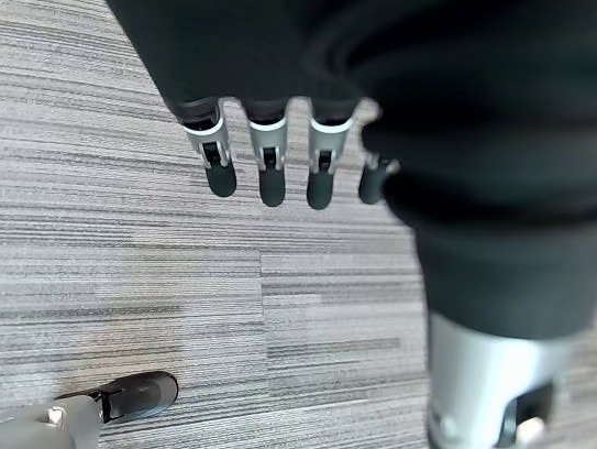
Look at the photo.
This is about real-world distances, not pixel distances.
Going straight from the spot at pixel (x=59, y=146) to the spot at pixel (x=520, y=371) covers 28.1in.
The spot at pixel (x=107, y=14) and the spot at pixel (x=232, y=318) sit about 24.1in from each other.
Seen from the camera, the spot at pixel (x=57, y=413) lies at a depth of 14.4in.
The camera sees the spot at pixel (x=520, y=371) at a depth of 2.9in.
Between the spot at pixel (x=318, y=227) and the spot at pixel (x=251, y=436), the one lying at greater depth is the spot at pixel (x=318, y=227).
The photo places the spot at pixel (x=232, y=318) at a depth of 23.7in.
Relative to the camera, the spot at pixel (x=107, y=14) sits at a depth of 27.7in.
